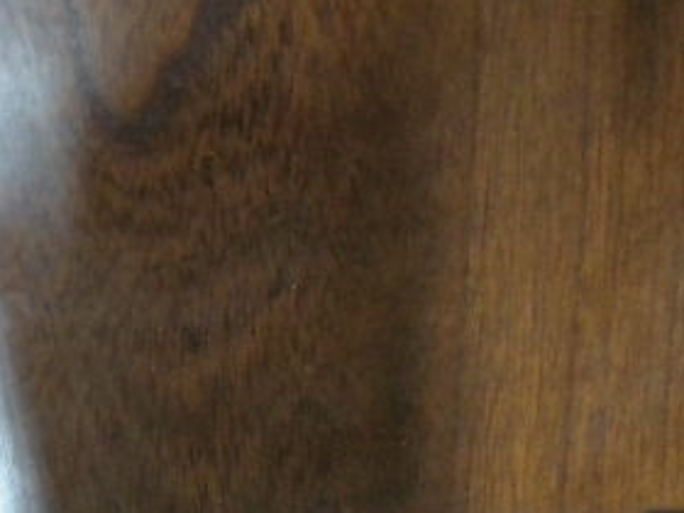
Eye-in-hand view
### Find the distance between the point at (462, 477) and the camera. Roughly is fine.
26 cm.

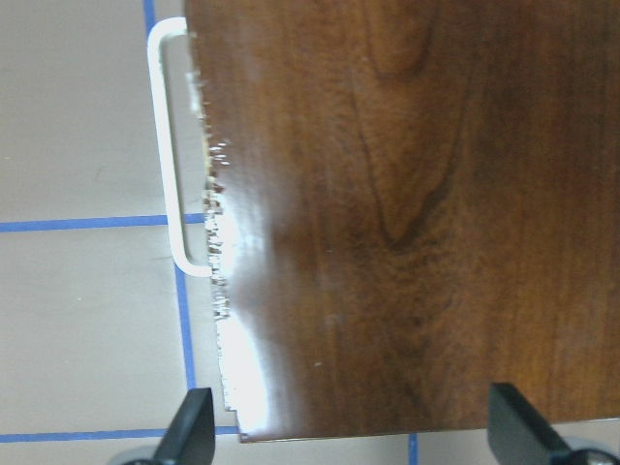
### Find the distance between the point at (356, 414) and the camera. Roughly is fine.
28 cm.

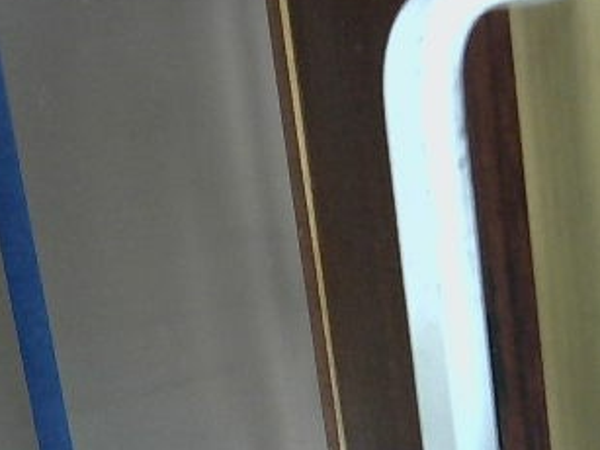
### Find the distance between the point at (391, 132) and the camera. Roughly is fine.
14 cm.

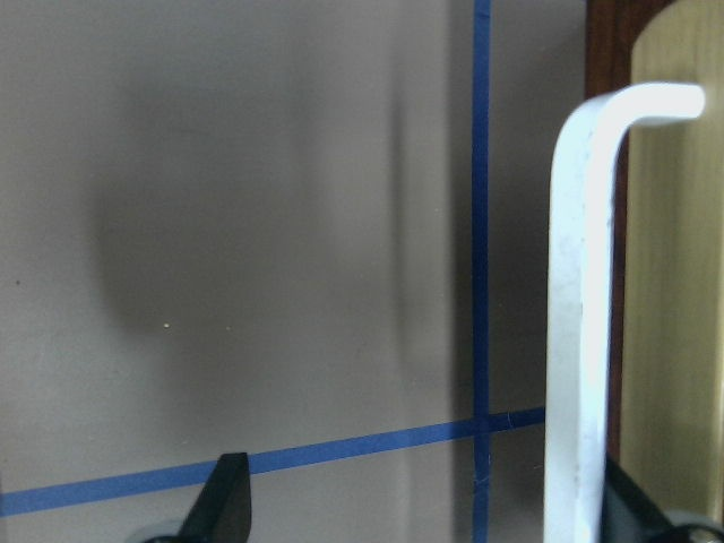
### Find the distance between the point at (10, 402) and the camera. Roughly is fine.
22 cm.

